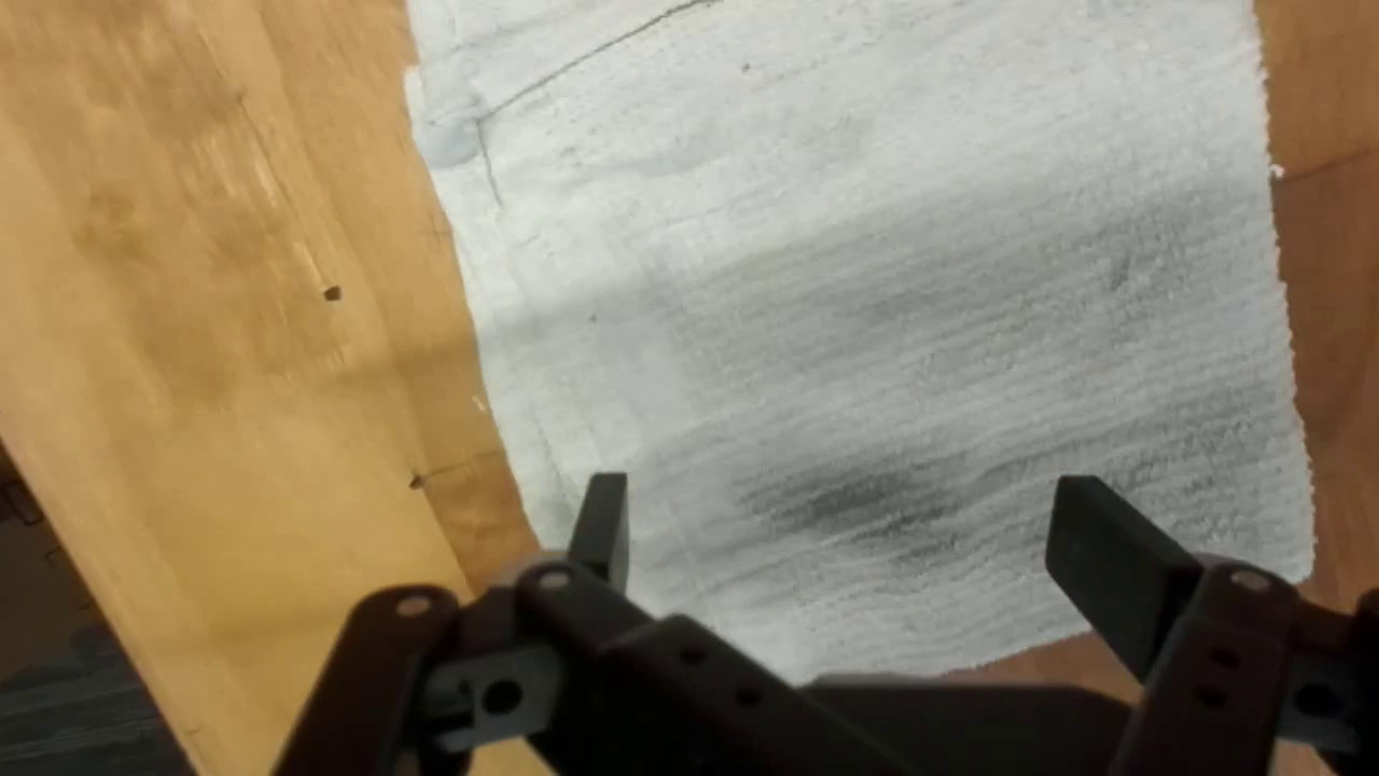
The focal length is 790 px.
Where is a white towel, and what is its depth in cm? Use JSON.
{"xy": [864, 233], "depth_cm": 20.7}
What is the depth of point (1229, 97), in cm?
18.1
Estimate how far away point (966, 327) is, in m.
0.21
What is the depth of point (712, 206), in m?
0.21
